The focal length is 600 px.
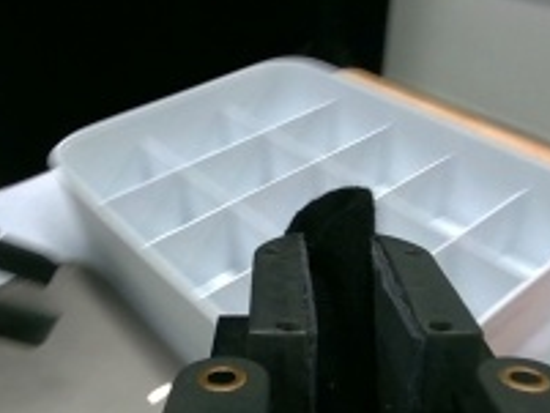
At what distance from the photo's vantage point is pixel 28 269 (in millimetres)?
388

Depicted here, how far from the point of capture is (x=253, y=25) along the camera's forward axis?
1437mm

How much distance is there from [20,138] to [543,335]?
1.061m

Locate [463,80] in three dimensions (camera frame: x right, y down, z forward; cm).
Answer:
(52.2, -34.6, 165.6)

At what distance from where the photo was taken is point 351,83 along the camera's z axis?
0.492 m

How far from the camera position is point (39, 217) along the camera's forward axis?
0.490 m

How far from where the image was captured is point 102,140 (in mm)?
453

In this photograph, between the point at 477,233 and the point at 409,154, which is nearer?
the point at 477,233

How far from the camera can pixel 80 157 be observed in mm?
442

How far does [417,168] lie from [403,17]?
1.365 metres

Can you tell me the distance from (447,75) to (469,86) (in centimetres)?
7.1

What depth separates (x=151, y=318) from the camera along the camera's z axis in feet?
1.247

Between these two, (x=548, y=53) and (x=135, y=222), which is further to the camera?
(x=548, y=53)

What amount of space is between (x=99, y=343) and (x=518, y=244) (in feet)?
0.949

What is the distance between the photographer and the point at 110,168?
0.464m

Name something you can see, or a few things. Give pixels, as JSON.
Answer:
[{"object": "black cloth", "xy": [337, 222]}]

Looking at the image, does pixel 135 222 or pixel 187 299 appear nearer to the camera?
pixel 187 299

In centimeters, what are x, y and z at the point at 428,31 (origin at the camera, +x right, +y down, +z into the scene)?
(42.5, -48.2, 167.0)
